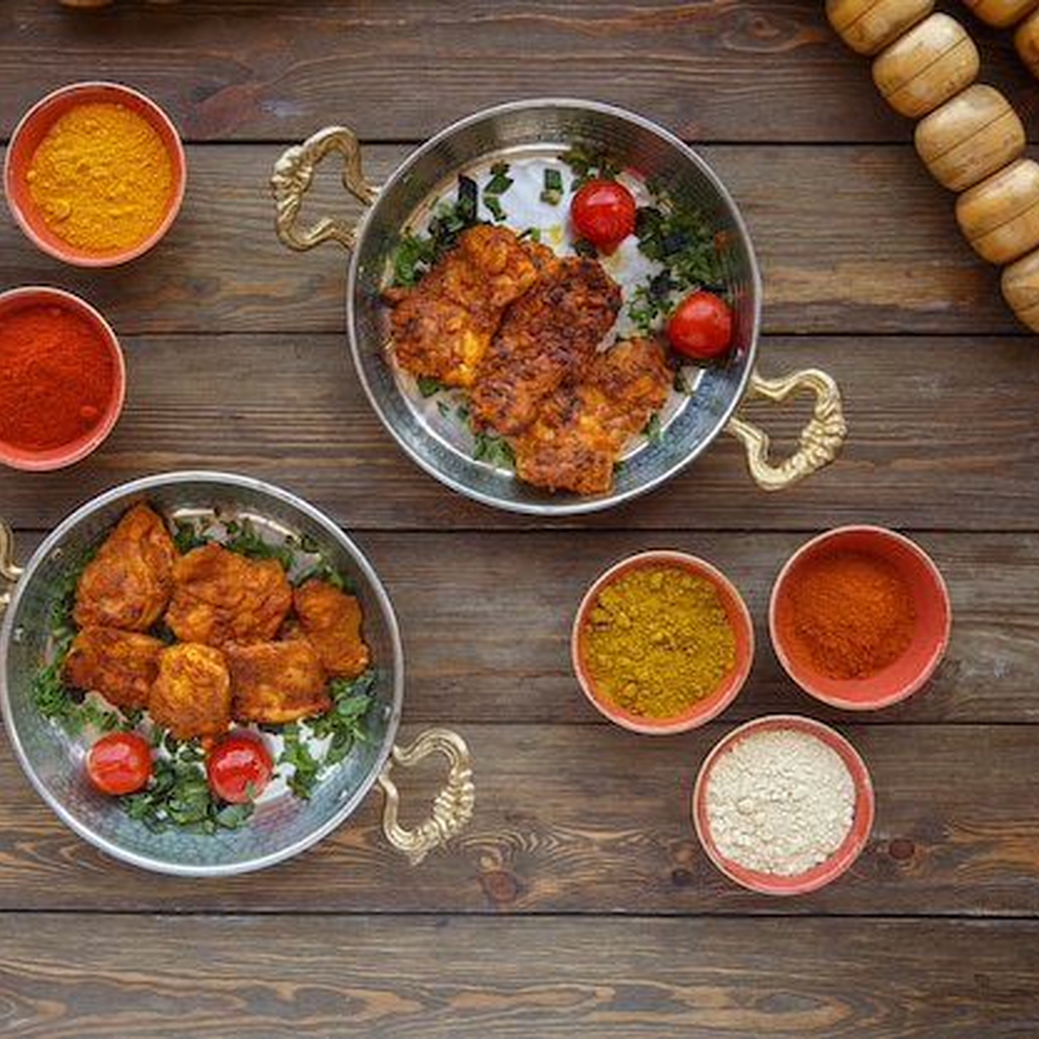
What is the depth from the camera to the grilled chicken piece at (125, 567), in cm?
86.7
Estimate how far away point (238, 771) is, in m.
0.87
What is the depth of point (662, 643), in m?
0.87
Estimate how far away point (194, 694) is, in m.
0.86
